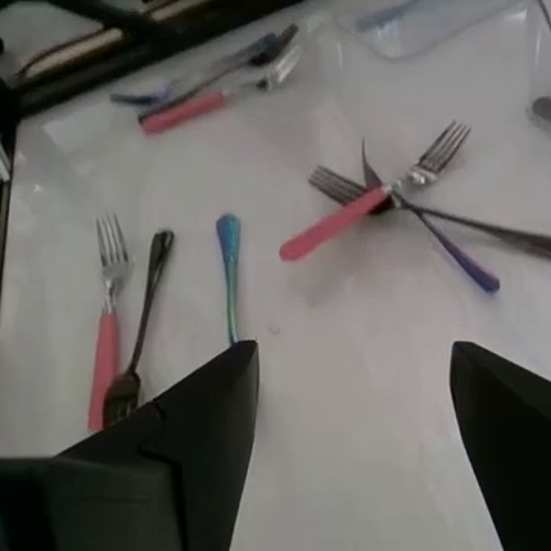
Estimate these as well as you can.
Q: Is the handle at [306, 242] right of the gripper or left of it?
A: Left
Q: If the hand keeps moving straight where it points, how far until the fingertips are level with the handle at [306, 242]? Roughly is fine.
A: ~25 cm
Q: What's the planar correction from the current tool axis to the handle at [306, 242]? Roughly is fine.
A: Left: 1 cm / down: 5 cm
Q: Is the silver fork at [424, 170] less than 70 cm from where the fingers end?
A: Yes
